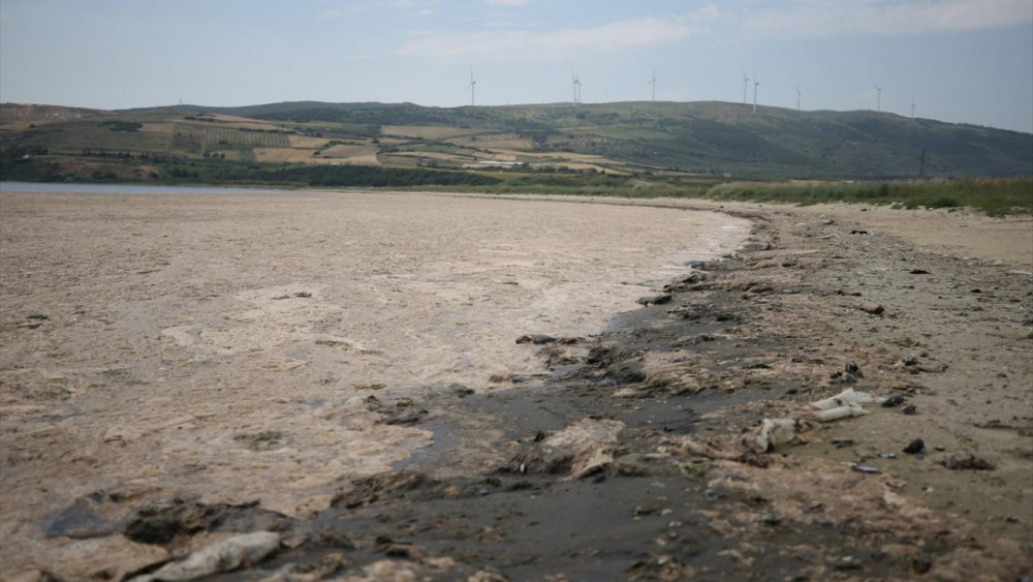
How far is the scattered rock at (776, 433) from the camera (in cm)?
473.4
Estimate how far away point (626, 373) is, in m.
7.045
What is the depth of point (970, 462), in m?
4.082
